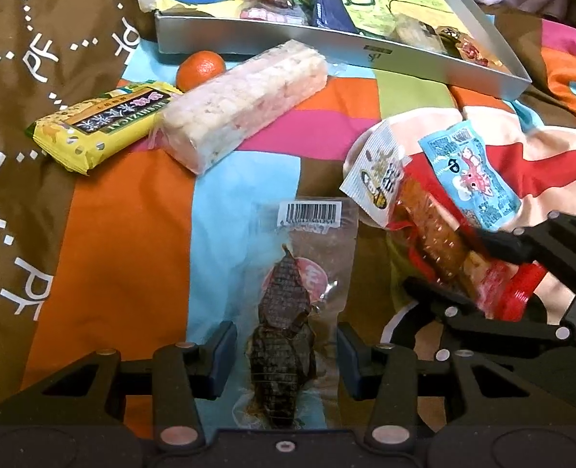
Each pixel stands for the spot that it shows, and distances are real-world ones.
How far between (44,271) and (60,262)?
0.011 meters

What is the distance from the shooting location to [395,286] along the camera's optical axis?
8.45 inches

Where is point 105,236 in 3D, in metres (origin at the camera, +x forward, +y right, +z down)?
(0.178, -0.098, 0.001)

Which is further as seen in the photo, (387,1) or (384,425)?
(387,1)

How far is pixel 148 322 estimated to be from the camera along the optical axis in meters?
0.165

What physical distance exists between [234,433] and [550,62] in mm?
465

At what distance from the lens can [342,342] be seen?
12.5 centimetres

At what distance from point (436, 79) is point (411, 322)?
0.219 meters

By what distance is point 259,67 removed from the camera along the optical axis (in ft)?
0.688

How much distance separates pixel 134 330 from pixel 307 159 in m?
0.144

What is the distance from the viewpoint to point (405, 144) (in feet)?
0.847

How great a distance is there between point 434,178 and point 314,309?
0.162 m

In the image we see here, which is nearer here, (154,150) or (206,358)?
(206,358)

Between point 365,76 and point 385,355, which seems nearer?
point 385,355

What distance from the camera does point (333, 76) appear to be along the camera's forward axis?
0.261 m

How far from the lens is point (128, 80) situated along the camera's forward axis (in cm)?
23.2

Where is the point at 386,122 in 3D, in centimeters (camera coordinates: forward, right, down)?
(25.4, 7.4, -8.3)

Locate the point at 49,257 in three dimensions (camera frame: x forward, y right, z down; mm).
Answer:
(160, -125, 11)

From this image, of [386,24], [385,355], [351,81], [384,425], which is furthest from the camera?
[386,24]

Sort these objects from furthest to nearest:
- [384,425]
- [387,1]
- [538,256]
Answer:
1. [387,1]
2. [538,256]
3. [384,425]

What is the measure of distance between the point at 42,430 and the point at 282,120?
21.7 centimetres

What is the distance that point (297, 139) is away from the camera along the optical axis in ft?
0.748

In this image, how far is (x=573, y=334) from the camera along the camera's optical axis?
0.120 meters
